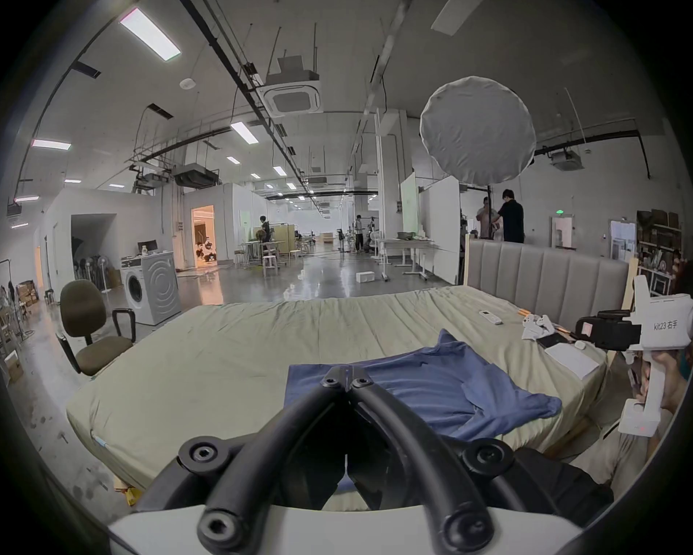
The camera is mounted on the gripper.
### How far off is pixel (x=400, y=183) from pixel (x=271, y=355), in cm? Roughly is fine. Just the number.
635

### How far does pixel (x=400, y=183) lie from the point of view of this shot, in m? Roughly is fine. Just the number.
5.83

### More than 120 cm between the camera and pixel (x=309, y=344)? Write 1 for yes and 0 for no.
0

